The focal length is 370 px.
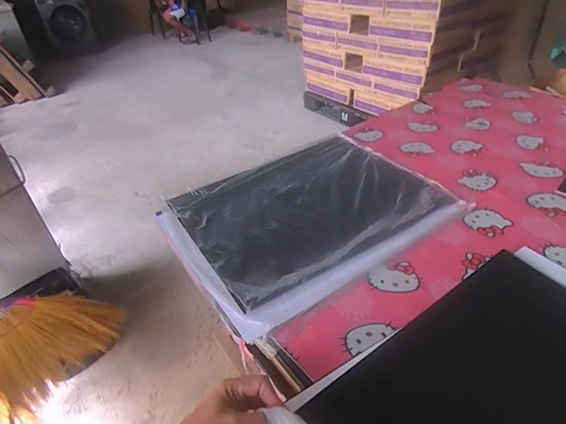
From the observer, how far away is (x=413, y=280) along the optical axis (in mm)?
632

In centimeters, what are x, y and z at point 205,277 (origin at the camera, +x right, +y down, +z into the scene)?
(-13.9, 11.7, 65.8)

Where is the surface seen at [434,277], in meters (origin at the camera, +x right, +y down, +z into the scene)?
(0.258, 0.112, 0.637)

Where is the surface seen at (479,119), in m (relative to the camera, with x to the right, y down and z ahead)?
(0.598, -0.283, 1.137)

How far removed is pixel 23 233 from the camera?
1.377 m

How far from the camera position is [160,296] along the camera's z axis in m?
1.845

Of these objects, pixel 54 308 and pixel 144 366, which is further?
pixel 144 366

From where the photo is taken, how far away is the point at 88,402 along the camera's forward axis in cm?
144.8

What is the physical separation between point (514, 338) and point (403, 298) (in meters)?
0.155

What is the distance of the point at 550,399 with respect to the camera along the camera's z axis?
0.496m

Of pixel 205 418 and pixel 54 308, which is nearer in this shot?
pixel 205 418

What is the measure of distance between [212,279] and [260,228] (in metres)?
0.156

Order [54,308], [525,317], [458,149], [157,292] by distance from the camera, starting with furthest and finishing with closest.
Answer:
[157,292] → [54,308] → [458,149] → [525,317]

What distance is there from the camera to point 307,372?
1.681 ft

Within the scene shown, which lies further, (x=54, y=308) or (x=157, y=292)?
(x=157, y=292)

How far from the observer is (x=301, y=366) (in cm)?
52.2

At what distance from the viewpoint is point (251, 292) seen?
60.1cm

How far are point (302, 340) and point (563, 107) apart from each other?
1.122m

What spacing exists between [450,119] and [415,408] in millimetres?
887

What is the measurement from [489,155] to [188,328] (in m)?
1.374

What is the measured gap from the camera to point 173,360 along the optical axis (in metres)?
1.559

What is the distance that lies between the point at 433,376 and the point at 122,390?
1.337m

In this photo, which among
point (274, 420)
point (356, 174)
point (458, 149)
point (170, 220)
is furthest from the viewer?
point (458, 149)
